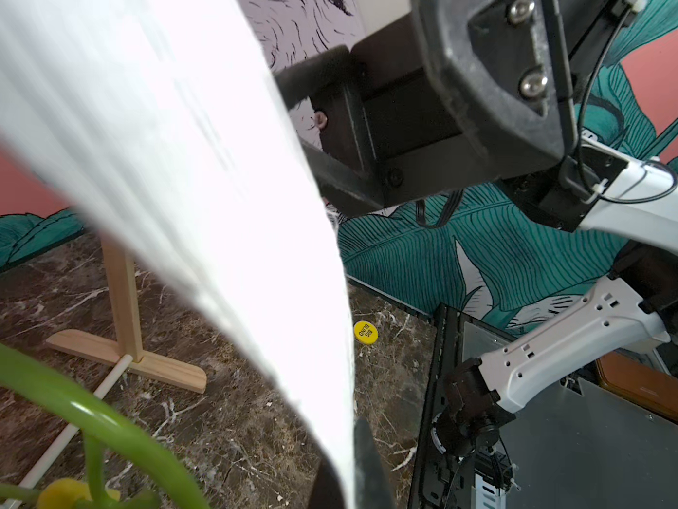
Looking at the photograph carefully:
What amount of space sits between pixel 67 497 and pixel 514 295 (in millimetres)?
763

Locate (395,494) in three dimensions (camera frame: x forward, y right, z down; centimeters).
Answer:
(44.8, 7.9, 30.7)

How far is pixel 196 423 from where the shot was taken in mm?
454

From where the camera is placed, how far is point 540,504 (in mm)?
484

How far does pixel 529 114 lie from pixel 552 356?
0.385 m

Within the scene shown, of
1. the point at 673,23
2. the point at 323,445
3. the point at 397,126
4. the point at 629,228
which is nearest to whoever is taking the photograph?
the point at 323,445

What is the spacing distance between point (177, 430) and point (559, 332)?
0.500 meters

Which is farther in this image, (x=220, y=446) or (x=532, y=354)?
(x=220, y=446)

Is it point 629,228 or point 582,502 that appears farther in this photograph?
point 582,502

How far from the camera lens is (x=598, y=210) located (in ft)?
0.790

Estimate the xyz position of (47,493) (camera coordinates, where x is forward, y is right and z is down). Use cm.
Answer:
(15.0, -12.8, 9.9)

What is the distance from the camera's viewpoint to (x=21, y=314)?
50.6 centimetres

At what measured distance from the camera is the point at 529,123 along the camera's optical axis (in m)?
0.095

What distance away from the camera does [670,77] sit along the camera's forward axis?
45.7 centimetres

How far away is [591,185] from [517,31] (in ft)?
0.558

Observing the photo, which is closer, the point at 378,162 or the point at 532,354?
the point at 378,162

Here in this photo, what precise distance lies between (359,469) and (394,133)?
0.120m

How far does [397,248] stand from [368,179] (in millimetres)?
626

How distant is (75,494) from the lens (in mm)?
153

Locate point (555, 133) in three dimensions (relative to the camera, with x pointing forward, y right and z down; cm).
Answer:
(10.5, 7.2, -3.7)

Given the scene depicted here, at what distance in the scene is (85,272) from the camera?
59.1 centimetres

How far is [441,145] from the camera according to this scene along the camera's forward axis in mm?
134

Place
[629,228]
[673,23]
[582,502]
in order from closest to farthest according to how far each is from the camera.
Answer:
[629,228] < [673,23] < [582,502]
